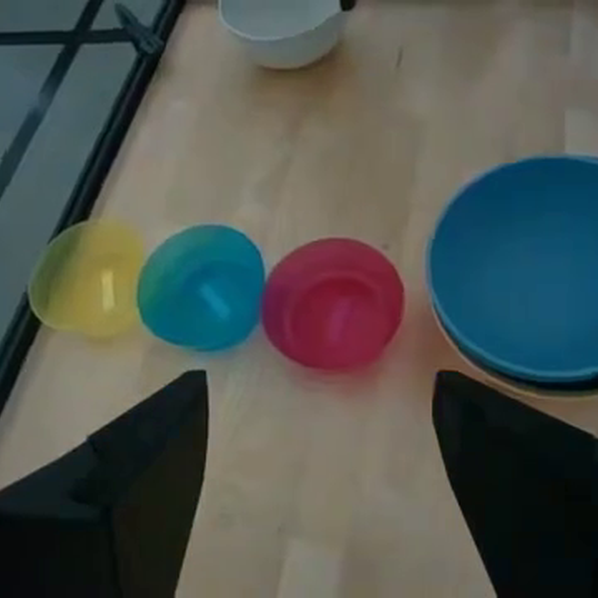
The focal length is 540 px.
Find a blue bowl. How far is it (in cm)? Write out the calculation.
Pixel: (558, 259)
Opposite edges: (557, 156), (557, 382)
Apparent size = 382 - 156 = 226 px
Real size: about 15.4 cm
Depth = focal length * real size / apparent size = 540 * 15.4 / 226 = 36.8 cm
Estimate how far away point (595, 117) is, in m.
0.509
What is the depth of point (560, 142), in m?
0.506
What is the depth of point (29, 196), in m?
1.669
